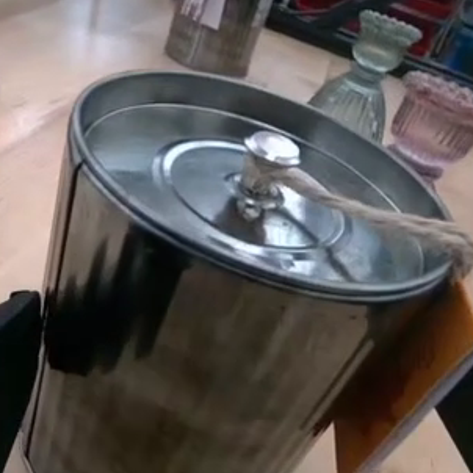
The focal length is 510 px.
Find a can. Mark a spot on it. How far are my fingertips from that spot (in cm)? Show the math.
Where the fingertips would meet: at (231, 319), depth ≈ 11.0 cm
Can: at (223, 312), depth ≈ 7.1 cm
Ahead = object depth - fingertip depth = 7.1 - 11.0 = -3.9 cm
Right of the fingertips ≈ -0.5 cm
Down from the fingertips ≈ -0.8 cm
Distance = sqrt(ahead^2 + right^2 + down^2) = sqrt((-3.9)^2 + (-0.5)^2 + (-0.8)^2) = 4.0 cm
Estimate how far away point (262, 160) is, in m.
0.09
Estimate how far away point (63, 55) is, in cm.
36.6
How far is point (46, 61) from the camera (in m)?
0.35
